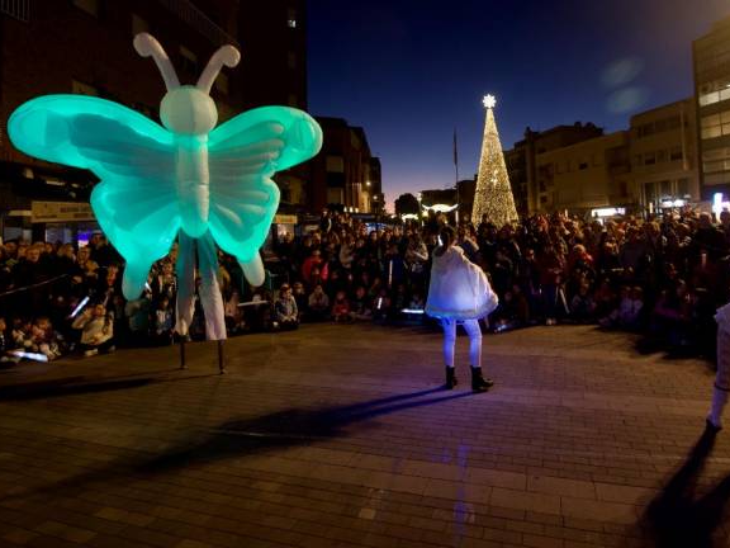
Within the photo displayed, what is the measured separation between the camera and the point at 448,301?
614 centimetres

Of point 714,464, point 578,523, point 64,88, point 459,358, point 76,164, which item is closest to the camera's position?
point 578,523

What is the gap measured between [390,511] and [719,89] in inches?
1613

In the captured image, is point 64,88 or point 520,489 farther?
point 64,88

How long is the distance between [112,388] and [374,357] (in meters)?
3.73

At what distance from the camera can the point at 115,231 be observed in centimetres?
619

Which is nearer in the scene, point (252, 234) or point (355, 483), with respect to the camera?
point (355, 483)

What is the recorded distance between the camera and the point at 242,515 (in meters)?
3.58

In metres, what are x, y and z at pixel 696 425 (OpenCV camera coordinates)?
(3.27, 1.50, 4.63)

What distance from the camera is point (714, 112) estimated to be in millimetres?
33180

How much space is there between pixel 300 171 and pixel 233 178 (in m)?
34.5

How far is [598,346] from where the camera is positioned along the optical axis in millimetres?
8102

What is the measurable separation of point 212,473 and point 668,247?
31.9 feet

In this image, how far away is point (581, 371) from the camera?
6754 mm

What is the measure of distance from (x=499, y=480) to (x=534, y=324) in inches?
279

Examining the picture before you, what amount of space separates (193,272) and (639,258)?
8.83 m

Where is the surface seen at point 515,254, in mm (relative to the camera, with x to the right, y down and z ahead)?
(3468, -451, 11187)

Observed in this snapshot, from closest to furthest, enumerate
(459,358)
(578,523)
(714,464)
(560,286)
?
(578,523), (714,464), (459,358), (560,286)

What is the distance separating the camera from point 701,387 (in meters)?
5.79

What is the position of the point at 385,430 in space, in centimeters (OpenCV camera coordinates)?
(22, 156, 497)

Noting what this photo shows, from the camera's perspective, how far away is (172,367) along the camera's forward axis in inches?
322

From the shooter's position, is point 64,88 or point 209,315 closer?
point 209,315

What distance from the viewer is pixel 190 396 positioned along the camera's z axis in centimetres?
652
